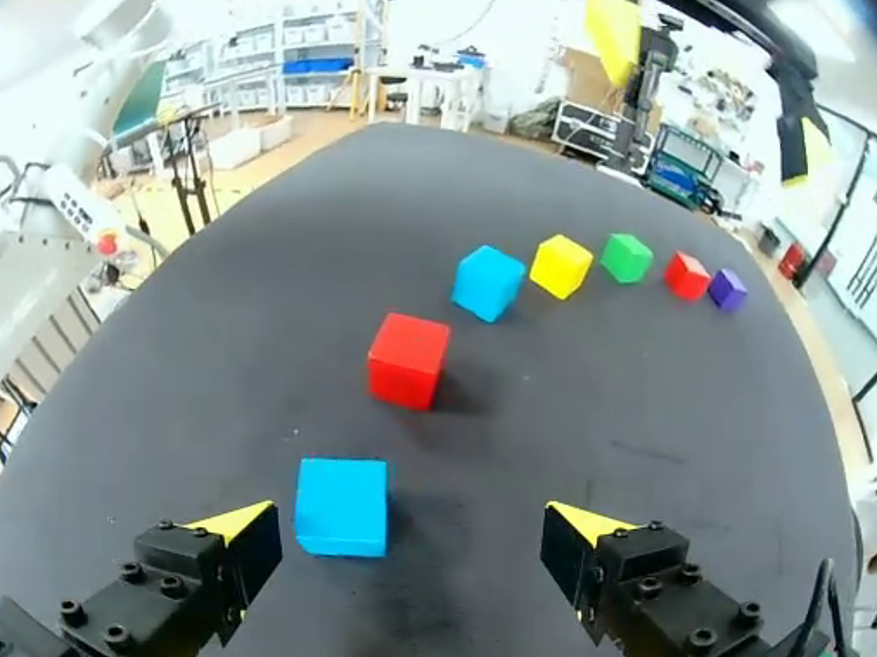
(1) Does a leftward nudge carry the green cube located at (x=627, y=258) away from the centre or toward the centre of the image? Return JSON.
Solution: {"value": "toward the centre"}
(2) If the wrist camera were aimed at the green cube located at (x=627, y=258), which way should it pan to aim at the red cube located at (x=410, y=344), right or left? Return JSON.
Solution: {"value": "left"}
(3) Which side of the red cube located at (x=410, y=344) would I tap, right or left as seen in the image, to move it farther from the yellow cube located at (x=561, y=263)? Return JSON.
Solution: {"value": "right"}
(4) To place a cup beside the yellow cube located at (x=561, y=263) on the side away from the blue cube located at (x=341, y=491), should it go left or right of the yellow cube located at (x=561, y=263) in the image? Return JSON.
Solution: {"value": "right"}
